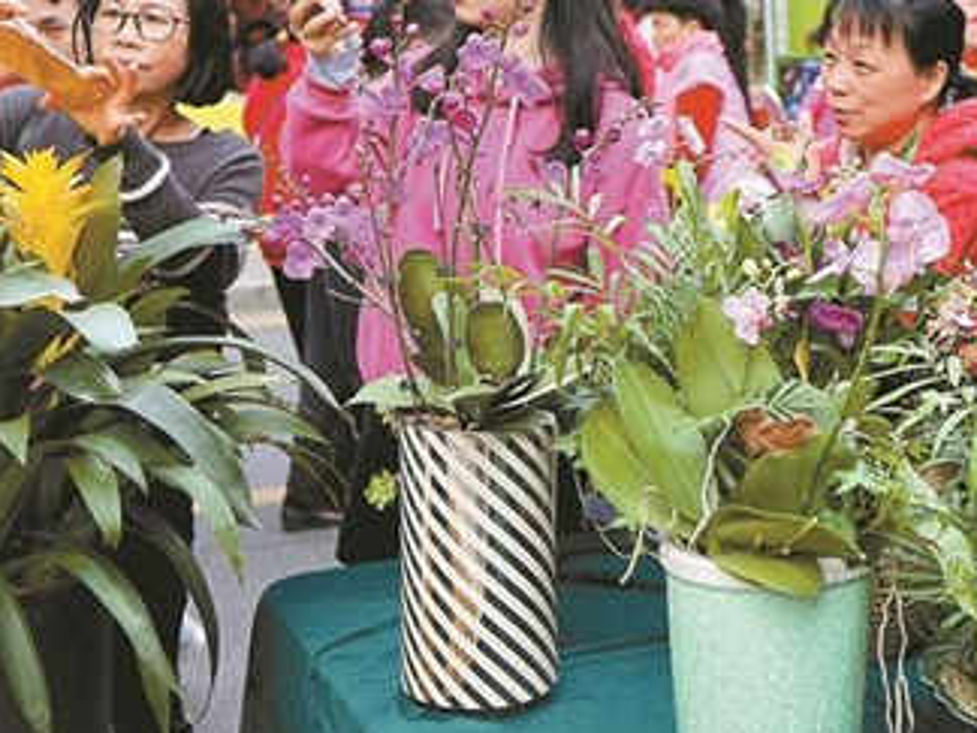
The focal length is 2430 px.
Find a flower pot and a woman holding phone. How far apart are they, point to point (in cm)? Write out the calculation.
Flower pot: at (477, 568), depth: about 247.9 cm
Woman holding phone: at (529, 125), depth: about 327.2 cm
Difference across the image: about 49.6 cm
Depth difference = 327.2 - 247.9 = 79.3 cm
Distance = sqrt(difference across the image^2 + depth difference^2) = sqrt(49.6^2 + 79.3^2) = 93.5 cm
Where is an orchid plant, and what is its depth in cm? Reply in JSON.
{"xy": [761, 369], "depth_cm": 238.7}
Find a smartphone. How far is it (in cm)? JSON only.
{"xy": [40, 61], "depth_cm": 308.4}
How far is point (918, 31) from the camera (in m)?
3.533
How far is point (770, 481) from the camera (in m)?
2.295
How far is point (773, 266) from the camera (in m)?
2.498
